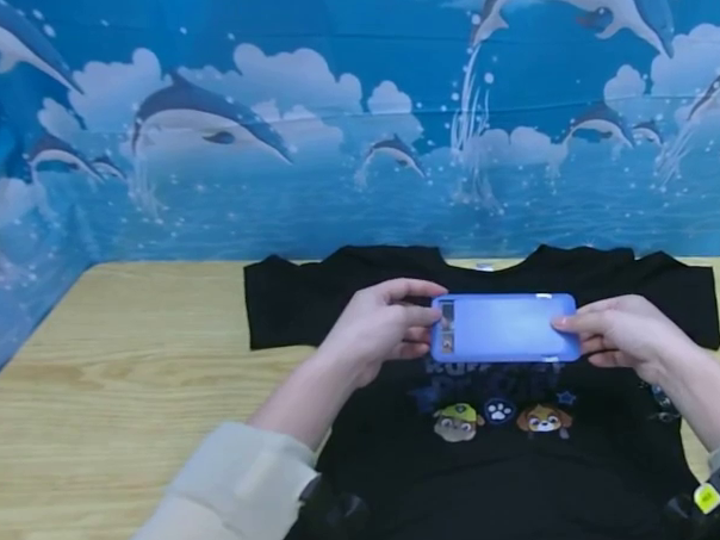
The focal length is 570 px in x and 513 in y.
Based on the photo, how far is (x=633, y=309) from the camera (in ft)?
1.34

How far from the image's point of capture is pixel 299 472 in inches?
13.96

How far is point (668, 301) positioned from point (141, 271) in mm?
626

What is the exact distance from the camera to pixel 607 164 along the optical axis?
0.60m

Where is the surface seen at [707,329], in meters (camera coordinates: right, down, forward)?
(0.369, 0.070, 0.543)

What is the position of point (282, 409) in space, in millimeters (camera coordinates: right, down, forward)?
(-48, 101, 384)

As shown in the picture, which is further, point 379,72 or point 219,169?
point 219,169

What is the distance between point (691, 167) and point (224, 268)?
571mm

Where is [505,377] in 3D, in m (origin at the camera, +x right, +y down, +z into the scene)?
(0.141, 0.117, 0.537)

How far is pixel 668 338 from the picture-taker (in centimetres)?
36.7

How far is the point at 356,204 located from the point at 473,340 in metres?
0.29

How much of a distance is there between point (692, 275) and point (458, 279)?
0.29m

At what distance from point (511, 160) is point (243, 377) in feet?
1.23

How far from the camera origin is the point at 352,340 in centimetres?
41.3

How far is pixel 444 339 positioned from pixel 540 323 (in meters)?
0.08

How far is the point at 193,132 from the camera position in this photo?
63.9cm

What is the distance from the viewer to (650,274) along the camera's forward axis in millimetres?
626

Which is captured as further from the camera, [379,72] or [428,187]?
[428,187]

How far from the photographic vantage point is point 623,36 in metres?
0.52

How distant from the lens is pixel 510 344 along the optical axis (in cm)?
44.6
